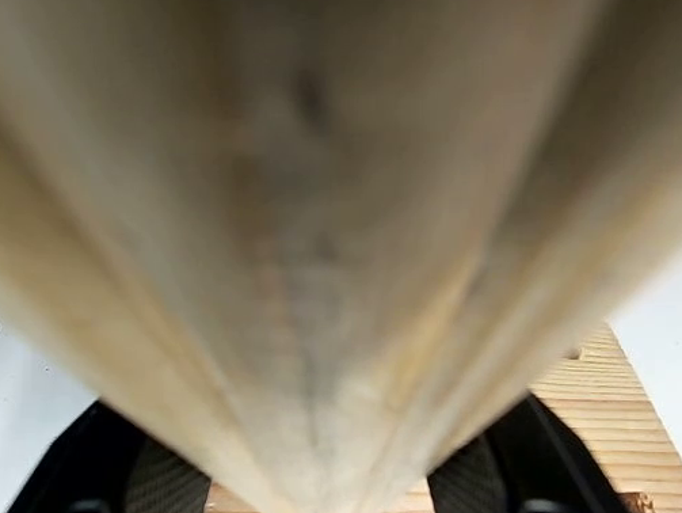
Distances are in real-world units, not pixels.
the spot at pixel (612, 14) ↔ the spot at pixel (482, 186) distance - 2.8 cm
sensor-to-spot at pixel (482, 186) distance - 7.5 cm
range to the spot at pixel (450, 221) - 7.8 cm
sensor-to-spot at pixel (500, 306) distance - 8.6 cm
the spot at pixel (358, 196) depth value - 7.5 cm
